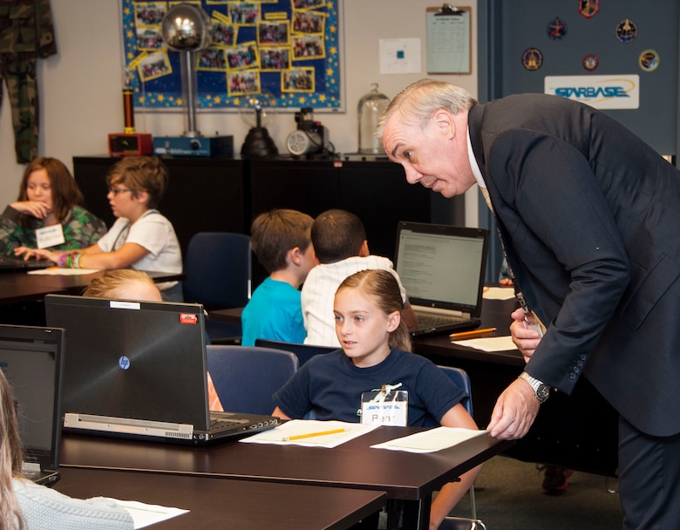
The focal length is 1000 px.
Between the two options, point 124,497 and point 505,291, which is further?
point 505,291

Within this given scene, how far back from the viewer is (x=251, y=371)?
292cm

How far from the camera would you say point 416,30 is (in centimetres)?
616

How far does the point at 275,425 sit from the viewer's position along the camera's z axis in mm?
2410

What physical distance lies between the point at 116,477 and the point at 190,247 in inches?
128

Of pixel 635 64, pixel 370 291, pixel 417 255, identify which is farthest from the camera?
pixel 635 64

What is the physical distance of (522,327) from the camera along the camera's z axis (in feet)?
7.26

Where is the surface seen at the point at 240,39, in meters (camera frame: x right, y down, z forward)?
(-0.66, -1.49, 6.62)

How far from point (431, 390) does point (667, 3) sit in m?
3.85

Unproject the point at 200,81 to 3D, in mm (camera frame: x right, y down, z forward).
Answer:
(-939, -1239, 6754)

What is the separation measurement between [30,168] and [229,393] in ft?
8.96

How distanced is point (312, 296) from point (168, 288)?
1.66 metres

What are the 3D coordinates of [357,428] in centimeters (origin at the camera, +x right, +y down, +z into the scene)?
(4, 38, 232)

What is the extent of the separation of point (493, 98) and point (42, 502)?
4.90m

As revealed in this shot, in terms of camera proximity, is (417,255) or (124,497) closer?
(124,497)

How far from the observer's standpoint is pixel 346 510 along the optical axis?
173 cm

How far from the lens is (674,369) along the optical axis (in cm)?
188

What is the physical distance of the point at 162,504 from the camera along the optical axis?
72.2 inches

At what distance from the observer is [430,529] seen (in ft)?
7.97

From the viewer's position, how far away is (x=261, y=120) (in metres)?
6.51

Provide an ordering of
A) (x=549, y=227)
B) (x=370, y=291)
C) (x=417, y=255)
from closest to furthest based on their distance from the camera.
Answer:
(x=549, y=227) → (x=370, y=291) → (x=417, y=255)

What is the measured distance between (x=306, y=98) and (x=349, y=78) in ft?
1.08

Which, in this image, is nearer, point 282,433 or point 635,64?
point 282,433
